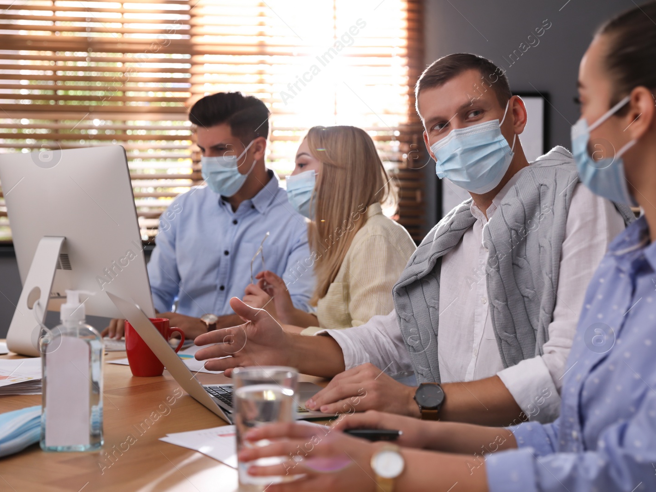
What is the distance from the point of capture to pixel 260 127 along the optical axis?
2.48 meters

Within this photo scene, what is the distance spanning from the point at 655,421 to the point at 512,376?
0.43 metres

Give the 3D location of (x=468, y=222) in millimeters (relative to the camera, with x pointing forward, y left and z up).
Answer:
(1357, -322, 53)

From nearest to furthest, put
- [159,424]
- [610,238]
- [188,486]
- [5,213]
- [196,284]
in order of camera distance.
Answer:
1. [188,486]
2. [159,424]
3. [610,238]
4. [196,284]
5. [5,213]

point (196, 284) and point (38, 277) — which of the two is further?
point (196, 284)

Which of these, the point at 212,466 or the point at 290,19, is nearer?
the point at 212,466

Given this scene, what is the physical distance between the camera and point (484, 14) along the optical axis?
126 inches

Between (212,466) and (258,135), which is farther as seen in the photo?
(258,135)

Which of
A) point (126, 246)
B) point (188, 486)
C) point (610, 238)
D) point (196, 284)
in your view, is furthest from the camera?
point (196, 284)

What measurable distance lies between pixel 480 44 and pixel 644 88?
2.71 m

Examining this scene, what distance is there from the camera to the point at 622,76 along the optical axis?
28.0 inches

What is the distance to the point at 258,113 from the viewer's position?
2480 millimetres

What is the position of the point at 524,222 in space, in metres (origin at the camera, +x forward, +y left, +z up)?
(1.17, -0.39, 0.05)

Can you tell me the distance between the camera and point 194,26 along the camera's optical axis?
3094 mm

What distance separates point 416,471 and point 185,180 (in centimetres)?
270

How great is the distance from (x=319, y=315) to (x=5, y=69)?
2.26 metres

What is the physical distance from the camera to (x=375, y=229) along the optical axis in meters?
1.78

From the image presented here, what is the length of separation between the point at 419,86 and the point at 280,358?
703 millimetres

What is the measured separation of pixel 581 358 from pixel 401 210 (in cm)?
254

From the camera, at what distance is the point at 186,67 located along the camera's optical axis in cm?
311

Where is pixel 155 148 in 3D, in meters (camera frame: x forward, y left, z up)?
(3.08, 0.90, 0.51)

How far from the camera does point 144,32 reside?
3059 mm

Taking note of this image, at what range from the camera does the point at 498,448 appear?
2.67 feet
